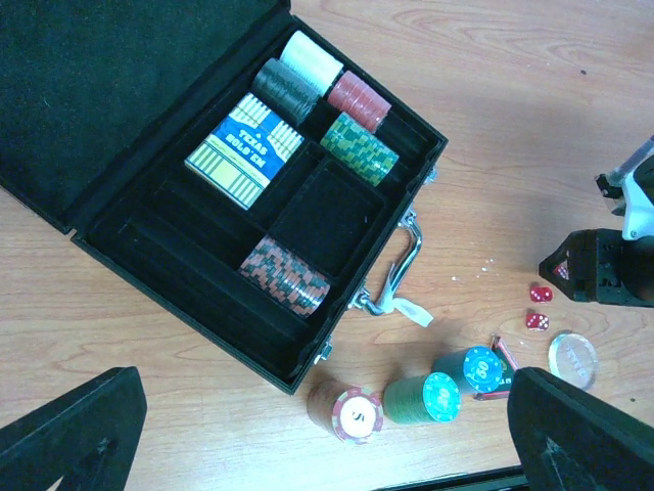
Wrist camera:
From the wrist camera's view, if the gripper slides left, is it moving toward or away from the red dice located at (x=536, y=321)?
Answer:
away from
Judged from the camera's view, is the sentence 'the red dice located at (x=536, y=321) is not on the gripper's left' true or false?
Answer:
true
